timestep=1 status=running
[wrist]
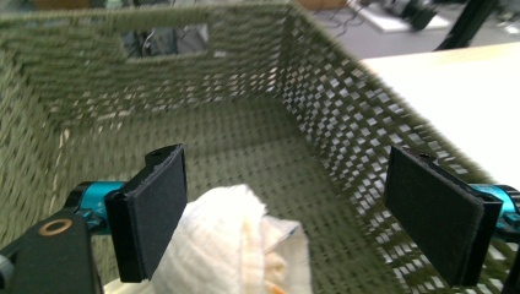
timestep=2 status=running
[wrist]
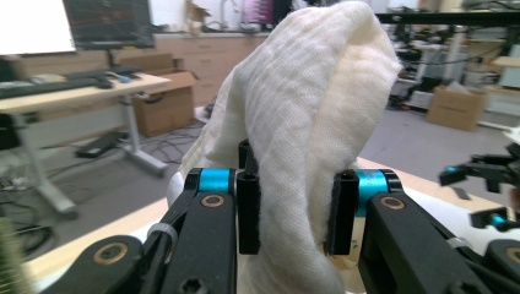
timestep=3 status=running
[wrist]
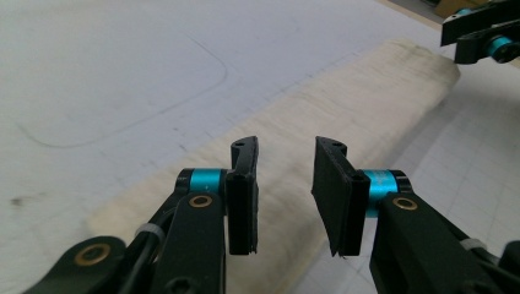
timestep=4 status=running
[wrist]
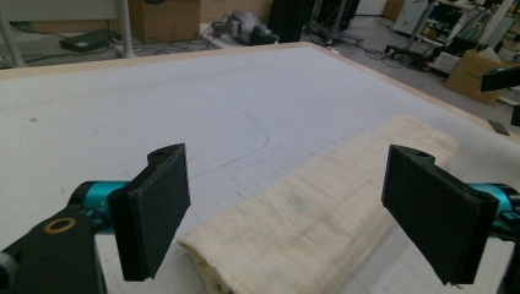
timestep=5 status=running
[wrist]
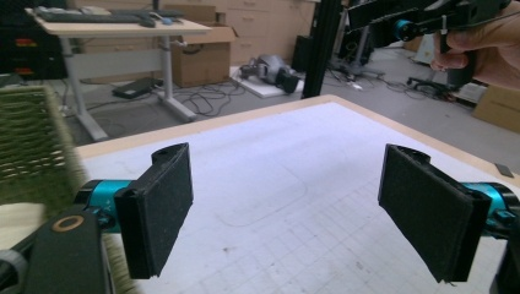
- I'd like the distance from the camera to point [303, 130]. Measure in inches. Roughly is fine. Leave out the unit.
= 22
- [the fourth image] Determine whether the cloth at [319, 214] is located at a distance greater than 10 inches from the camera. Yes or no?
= No.
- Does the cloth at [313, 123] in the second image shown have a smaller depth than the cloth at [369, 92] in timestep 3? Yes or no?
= Yes.
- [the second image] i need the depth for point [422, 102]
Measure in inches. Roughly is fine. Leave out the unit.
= 122
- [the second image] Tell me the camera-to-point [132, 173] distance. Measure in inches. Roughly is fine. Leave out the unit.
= 72
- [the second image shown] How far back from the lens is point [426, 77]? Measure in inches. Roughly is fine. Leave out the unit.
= 128
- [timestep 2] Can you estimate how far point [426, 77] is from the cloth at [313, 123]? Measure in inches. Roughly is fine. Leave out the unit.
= 151
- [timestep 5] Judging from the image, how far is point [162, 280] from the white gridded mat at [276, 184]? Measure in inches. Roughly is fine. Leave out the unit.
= 8
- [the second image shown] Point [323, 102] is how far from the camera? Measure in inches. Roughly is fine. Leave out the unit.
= 3
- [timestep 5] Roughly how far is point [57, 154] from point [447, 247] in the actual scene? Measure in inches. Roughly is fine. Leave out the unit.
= 16
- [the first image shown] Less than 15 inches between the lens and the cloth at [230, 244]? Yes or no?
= Yes.
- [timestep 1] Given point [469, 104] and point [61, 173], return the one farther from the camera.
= point [469, 104]
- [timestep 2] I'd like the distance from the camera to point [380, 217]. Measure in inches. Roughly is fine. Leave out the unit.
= 3
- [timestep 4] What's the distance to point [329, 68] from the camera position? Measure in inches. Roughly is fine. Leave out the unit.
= 20
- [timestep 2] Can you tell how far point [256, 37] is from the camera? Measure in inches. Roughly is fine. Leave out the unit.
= 135
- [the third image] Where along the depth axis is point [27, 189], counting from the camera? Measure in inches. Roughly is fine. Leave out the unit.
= 5
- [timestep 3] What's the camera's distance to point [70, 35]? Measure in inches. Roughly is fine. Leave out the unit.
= 9
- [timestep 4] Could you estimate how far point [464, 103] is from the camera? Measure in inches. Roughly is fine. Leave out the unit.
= 95
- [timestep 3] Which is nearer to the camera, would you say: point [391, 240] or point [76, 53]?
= point [391, 240]
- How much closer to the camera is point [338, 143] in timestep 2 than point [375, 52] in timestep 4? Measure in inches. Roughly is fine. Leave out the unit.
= 126
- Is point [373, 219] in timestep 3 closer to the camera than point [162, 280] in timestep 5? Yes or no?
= Yes.
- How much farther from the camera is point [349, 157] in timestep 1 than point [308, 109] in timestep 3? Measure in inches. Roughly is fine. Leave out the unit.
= 2
